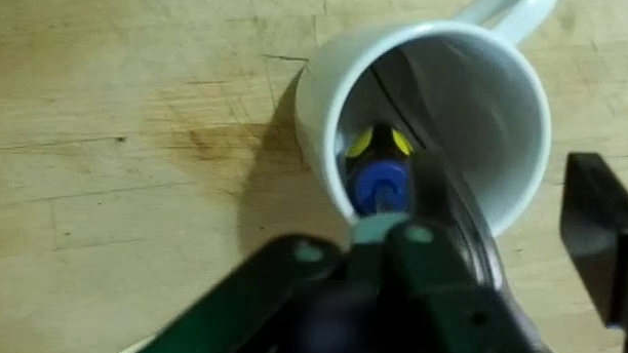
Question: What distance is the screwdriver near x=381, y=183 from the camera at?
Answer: 247 mm, roughly.

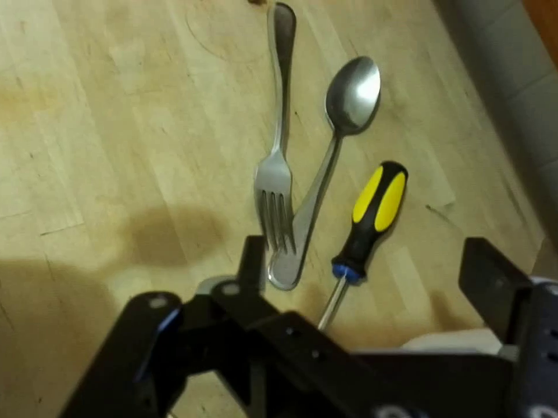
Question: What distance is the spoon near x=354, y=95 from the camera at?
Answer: 323 mm, roughly.

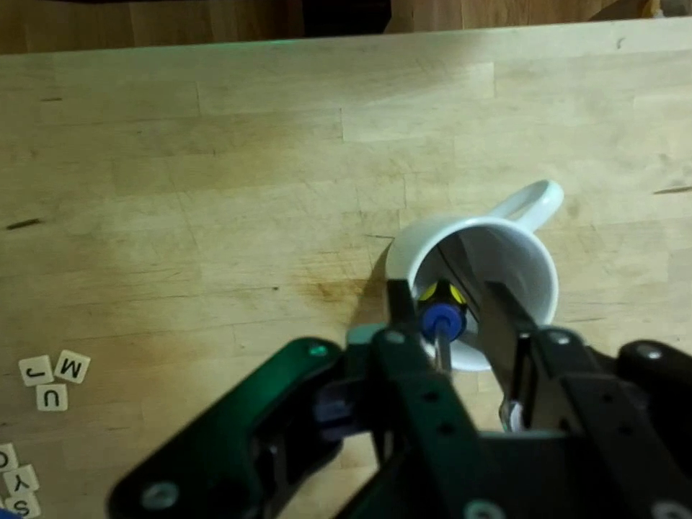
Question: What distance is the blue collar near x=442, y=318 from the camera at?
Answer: 270 mm, roughly.

